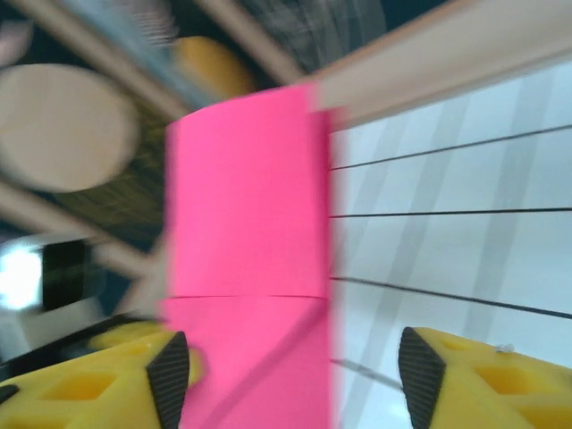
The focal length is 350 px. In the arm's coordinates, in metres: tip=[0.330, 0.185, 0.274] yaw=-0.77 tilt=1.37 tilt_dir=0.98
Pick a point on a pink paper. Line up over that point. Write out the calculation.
Pink paper: at (247, 203)
Going straight down, the gripper lands: below the image
Gap right in the image ≈ -0.033 m
Gap up in the image ≈ 0.092 m
Image right, in the arm's axes = (cos(yaw), sin(yaw)) = (cos(-0.77), sin(-0.77)) = (0.718, -0.696)
Image up, in the arm's axes = (-sin(yaw), cos(yaw)) = (0.696, 0.718)
Move = gap right × image right + gap up × image up = -0.033 × (0.718, -0.696) + 0.092 × (0.696, 0.718) = (0.040, 0.089) m
Target = tip + move = (0.330, 0.185) + (0.040, 0.089) = (0.370, 0.274) m
Distance to move = √(0.040² + 0.089²) = 0.098 m
Lined up to begin with (within 0.02 m)? 0.098 ≥ 0.02, so no
